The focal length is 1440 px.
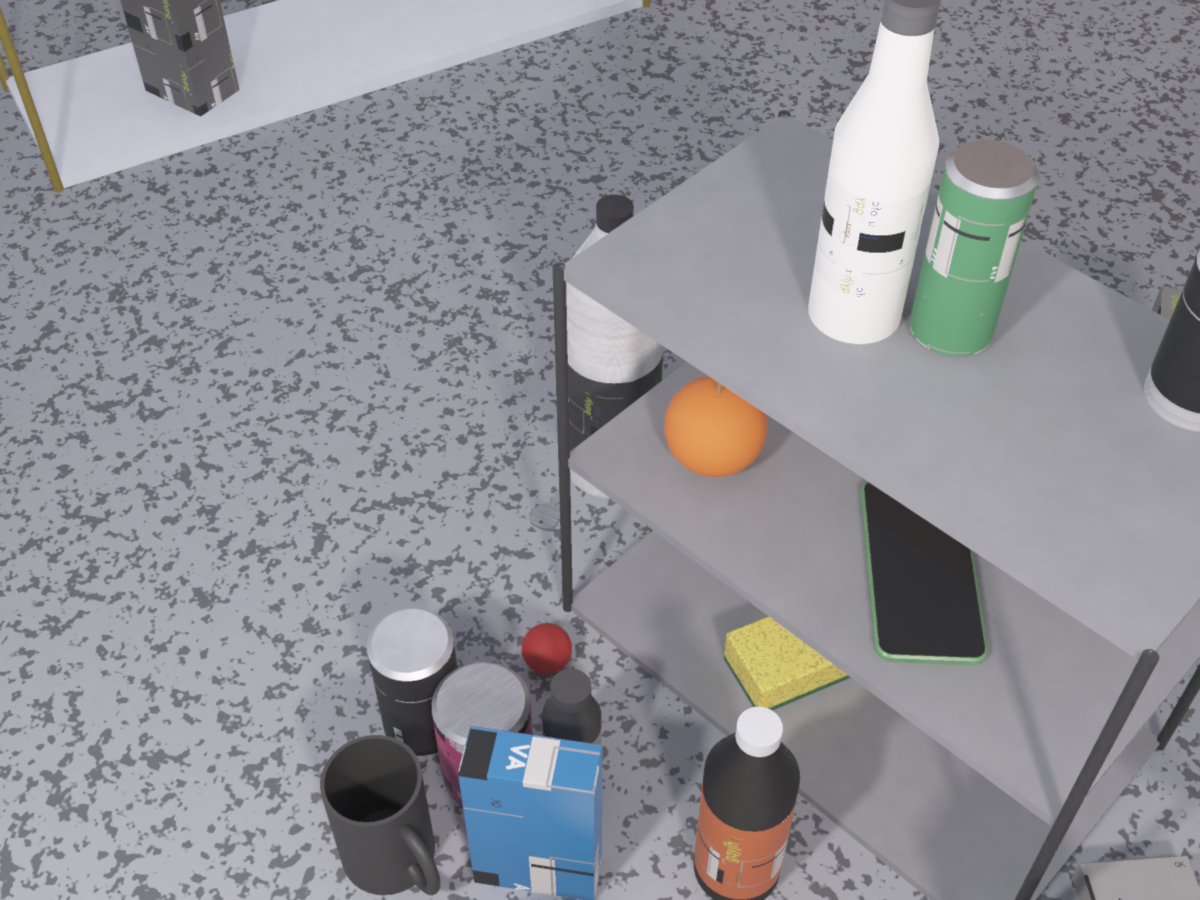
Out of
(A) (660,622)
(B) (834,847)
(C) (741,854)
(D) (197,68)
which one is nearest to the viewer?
(C) (741,854)

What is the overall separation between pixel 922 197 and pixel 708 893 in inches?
21.70

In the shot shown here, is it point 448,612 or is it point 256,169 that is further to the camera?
point 256,169

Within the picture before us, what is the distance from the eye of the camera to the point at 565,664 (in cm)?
120.2

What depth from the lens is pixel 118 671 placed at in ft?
4.00

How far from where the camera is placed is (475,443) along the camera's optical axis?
1389 millimetres

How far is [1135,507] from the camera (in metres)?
0.83

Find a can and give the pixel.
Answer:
(972, 246)

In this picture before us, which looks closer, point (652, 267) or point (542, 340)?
point (652, 267)

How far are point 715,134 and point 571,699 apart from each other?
88.2 centimetres

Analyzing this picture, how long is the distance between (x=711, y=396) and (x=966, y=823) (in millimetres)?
392

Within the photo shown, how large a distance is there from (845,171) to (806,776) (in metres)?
0.53

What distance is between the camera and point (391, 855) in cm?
104.3

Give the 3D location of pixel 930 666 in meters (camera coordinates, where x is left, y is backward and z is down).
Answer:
(-0.226, -0.985, 0.148)

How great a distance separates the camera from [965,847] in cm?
110.5

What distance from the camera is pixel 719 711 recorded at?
1.18 m

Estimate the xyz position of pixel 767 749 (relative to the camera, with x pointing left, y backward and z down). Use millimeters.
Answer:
(-110, -942, 196)

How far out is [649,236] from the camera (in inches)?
38.76

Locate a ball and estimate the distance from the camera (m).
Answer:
(546, 648), 1.188 m
